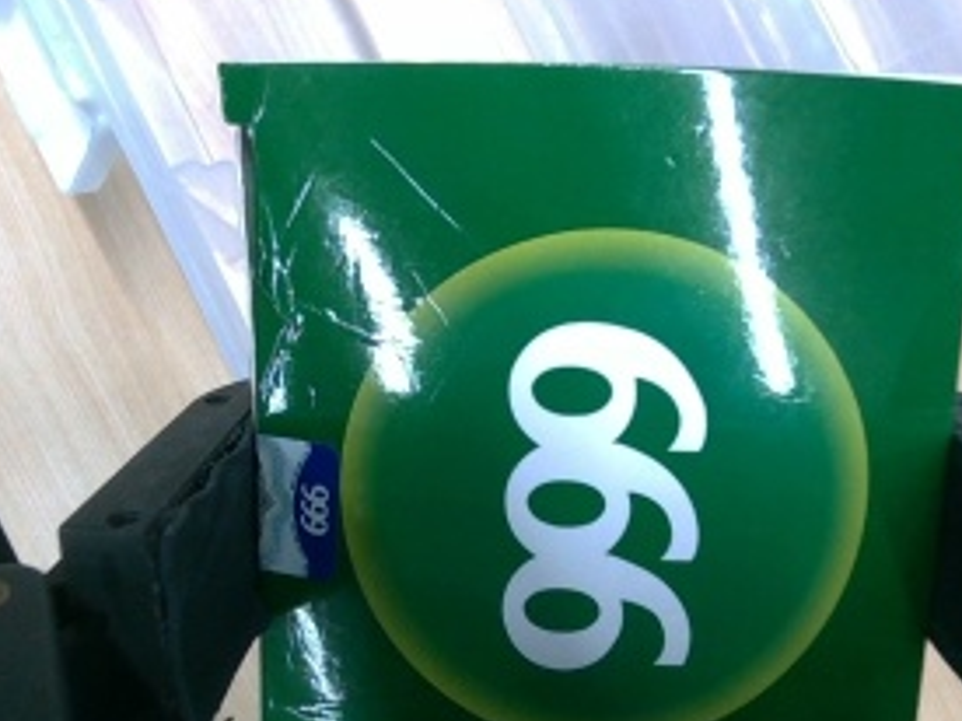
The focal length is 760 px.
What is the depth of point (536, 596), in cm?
8.1
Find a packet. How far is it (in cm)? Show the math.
Location: (610, 271)
Endpoints: (260, 425), (949, 425)
Apparent size = 949 - 260 = 689 px
True size ≈ 7.3 cm
Depth = focal length × true size / apparent size = 760 × 7.3 / 689 = 8.1 cm
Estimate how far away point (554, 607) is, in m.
0.081
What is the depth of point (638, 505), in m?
0.079
